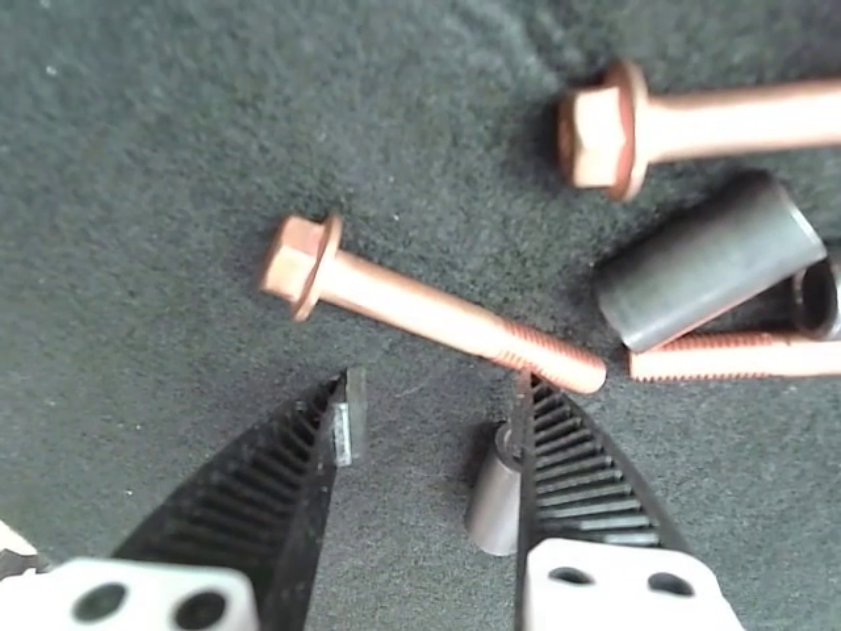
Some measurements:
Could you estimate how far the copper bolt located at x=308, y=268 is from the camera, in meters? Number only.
0.102
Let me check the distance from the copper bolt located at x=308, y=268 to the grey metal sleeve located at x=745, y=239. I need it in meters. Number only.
0.069
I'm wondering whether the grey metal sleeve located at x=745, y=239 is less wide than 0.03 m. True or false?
True
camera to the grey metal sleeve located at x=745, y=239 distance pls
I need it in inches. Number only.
3.5
